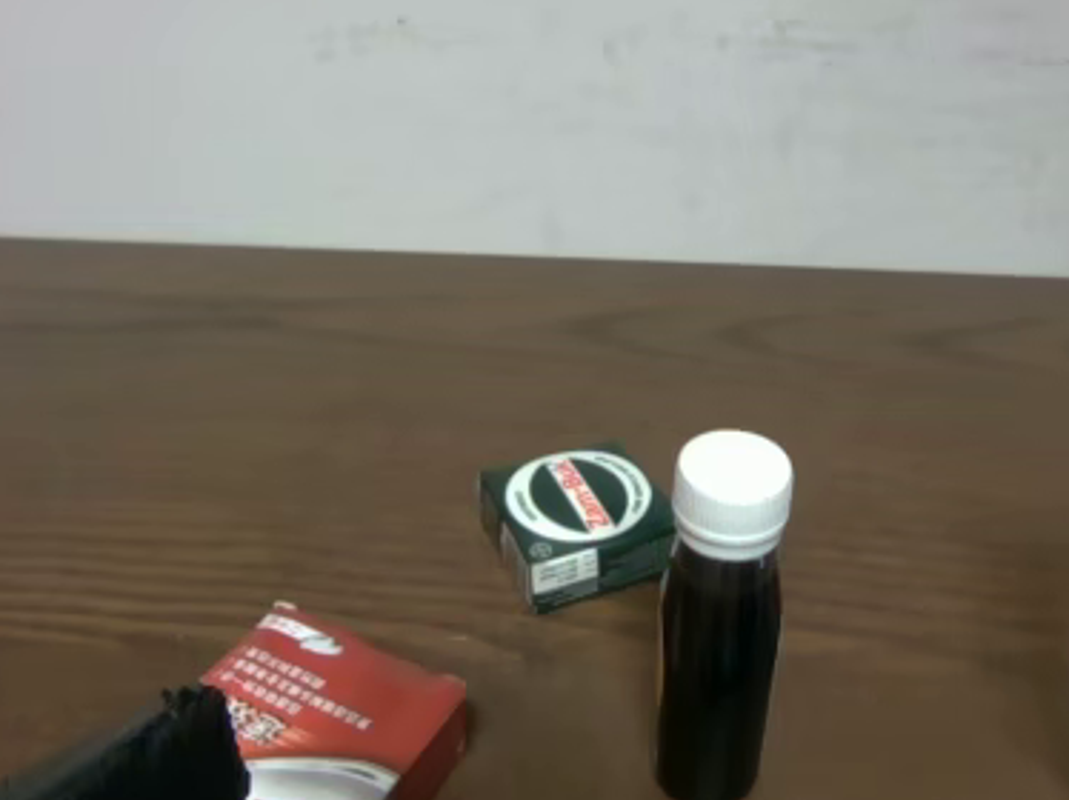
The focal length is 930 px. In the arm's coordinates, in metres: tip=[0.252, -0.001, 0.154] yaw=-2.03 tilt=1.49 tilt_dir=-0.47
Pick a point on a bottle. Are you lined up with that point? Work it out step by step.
Bottle: at (736, 478)
Spot straight below the gripper: below the image
Error right in the image ≈ 0.024 m
Error up in the image ≈ 0.122 m
Image right, in the arm's axes = (cos(yaw), sin(yaw)) = (cos(-2.03), sin(-2.03)) = (-0.443, -0.896)
Image up, in the arm's axes = (-sin(yaw), cos(yaw)) = (0.896, -0.443)
Move = error right * image right + error up * image up = 0.024 * (-0.443, -0.896) + 0.122 * (0.896, -0.443) = (0.099, -0.076) m
Target = tip + move = (0.252, -0.001) + (0.099, -0.076) = (0.351, -0.077) m
Length of the move = sqrt(0.099^2 + (-0.076)^2) = 0.125 m
Lined up (within 0.02 m)? 0.125 >= 0.02, so no
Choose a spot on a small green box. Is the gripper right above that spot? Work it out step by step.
Small green box: at (575, 510)
Spot straight below the gripper: below the image
Error right in the image ≈ -0.021 m
Error up in the image ≈ 0.215 m
Image right, in the arm's axes = (cos(yaw), sin(yaw)) = (cos(-2.03), sin(-2.03)) = (-0.443, -0.896)
Image up, in the arm's axes = (-sin(yaw), cos(yaw)) = (0.896, -0.443)
Move = error right * image right + error up * image up = -0.021 * (-0.443, -0.896) + 0.215 * (0.896, -0.443) = (0.202, -0.076) m
Target = tip + move = (0.252, -0.001) + (0.202, -0.076) = (0.454, -0.077) m
Length of the move = sqrt(0.202^2 + (-0.076)^2) = 0.216 m
Lined up (within 0.02 m)? 0.216 >= 0.02, so no
